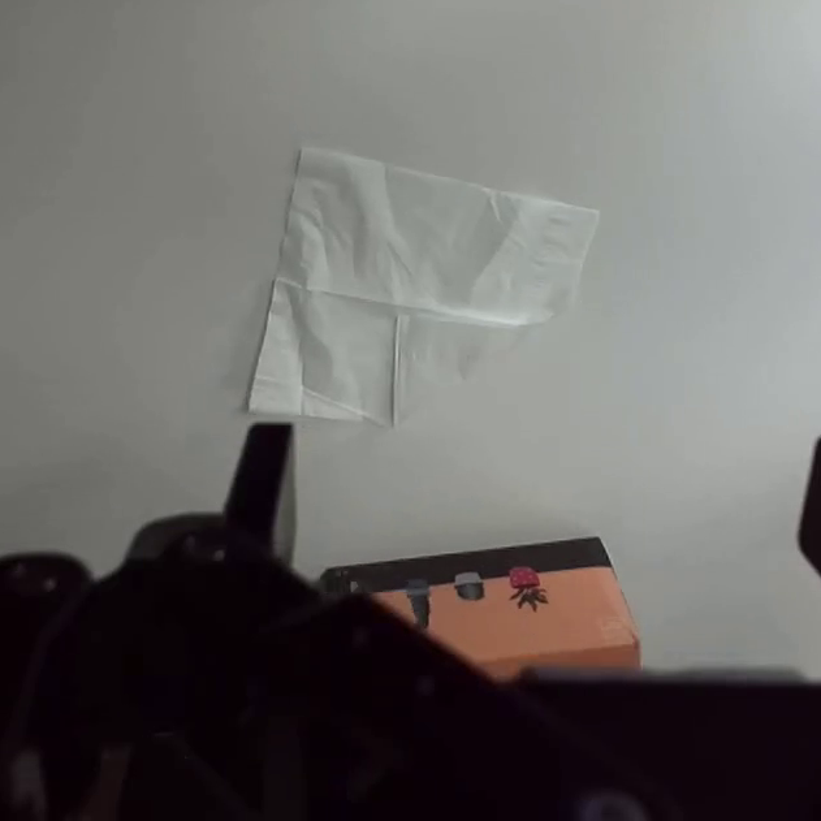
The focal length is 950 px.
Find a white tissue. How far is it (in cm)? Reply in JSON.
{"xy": [427, 259], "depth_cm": 68.1}
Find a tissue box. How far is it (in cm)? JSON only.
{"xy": [519, 604], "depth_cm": 75.5}
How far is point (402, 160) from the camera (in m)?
0.646
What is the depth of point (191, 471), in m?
0.756
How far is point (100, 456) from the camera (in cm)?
74.4
